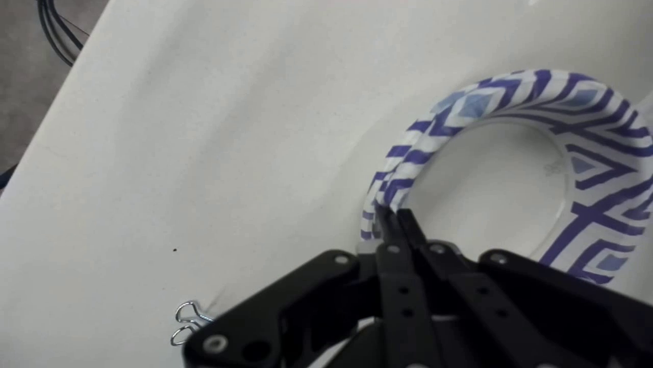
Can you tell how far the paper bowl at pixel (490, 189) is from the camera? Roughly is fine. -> That's 22 centimetres.
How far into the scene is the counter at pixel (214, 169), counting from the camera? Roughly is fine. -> Its depth is about 19 centimetres.
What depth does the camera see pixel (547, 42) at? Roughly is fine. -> Estimated at 19 centimetres.
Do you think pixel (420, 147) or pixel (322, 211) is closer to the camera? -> The closer one is pixel (420, 147).
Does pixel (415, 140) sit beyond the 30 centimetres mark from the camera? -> no
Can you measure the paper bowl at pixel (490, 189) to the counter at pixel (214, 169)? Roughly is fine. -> roughly 16 centimetres
